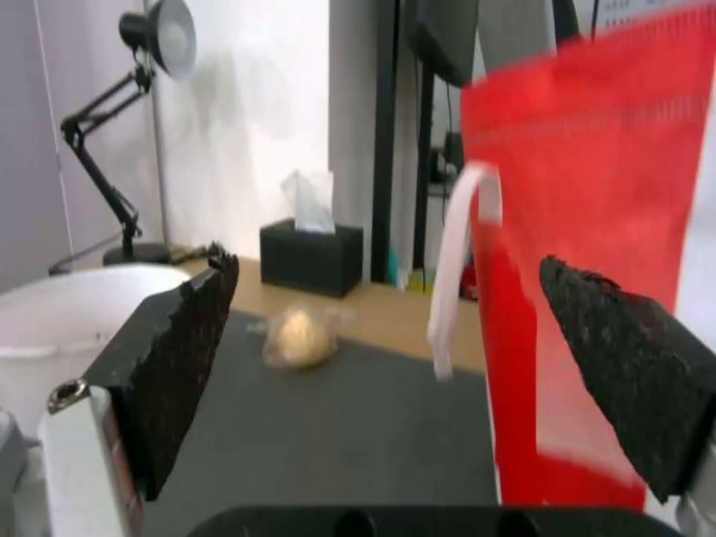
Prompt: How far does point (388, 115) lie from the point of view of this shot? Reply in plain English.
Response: The distance from the camera to point (388, 115) is 0.901 meters.

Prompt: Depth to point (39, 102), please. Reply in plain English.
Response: As far as I can tell, point (39, 102) is 1.055 meters from the camera.

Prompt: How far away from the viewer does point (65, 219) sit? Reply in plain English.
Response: In this image, the depth of point (65, 219) is roughly 1.146 meters.

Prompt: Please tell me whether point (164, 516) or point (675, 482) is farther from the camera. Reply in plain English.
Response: Between point (164, 516) and point (675, 482), the greater distance from the camera belongs to point (164, 516).

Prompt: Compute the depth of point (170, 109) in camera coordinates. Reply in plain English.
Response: The scene depth at point (170, 109) is 0.999 meters.

